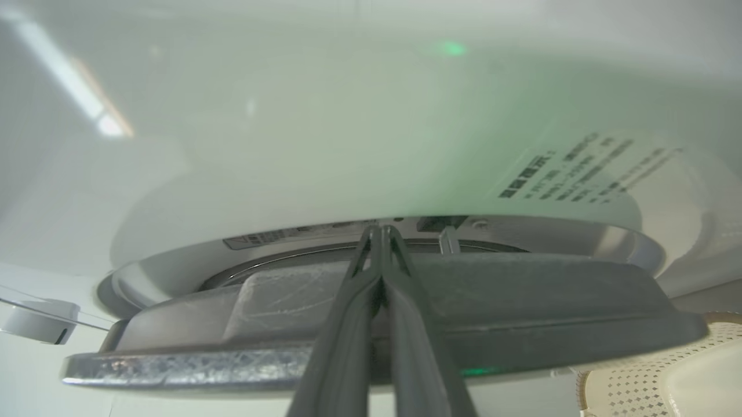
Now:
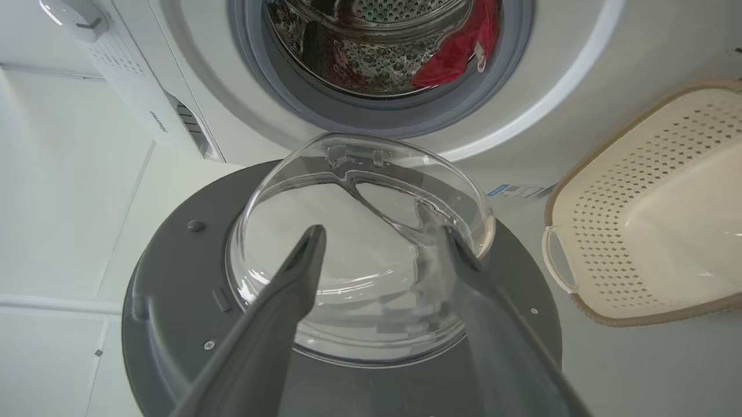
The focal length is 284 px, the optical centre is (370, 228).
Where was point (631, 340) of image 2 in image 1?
out of view
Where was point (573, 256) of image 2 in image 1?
out of view
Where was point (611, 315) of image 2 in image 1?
out of view
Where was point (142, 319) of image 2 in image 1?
out of view
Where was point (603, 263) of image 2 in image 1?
out of view
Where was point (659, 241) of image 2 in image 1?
out of view
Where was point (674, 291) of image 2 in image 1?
out of view
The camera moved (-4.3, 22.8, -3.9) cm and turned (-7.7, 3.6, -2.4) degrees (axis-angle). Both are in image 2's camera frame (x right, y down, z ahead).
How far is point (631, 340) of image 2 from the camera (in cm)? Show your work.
Match in image 1: out of view, so can't triangulate
Depth by eye ~ 42.2 cm
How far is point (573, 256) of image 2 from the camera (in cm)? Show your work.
Match in image 1: out of view, so can't triangulate
Depth by eye ~ 41.5 cm
